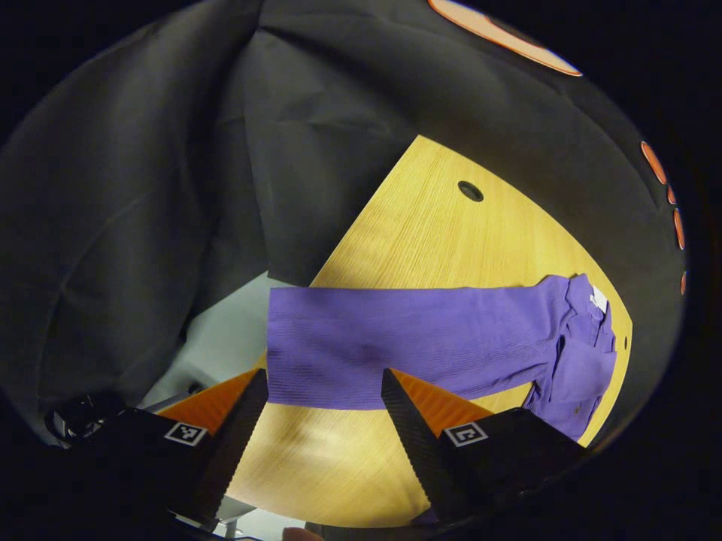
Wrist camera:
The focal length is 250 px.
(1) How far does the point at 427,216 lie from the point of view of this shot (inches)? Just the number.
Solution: 13.5
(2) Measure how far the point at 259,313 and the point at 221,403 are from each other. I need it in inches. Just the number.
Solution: 34.0
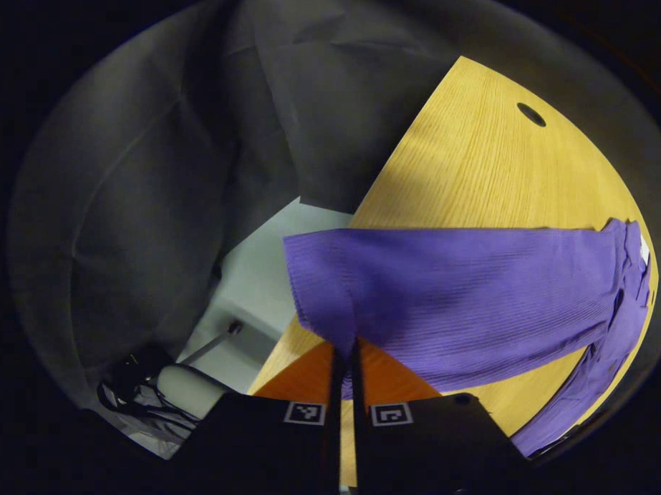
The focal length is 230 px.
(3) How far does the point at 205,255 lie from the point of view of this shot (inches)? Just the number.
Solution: 22.7
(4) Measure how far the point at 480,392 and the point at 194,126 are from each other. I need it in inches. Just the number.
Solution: 24.1
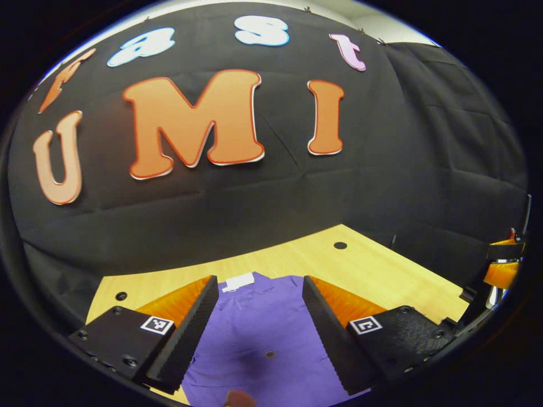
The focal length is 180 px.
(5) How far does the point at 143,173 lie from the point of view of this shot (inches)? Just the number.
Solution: 15.5
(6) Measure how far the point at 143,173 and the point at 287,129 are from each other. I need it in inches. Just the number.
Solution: 17.1
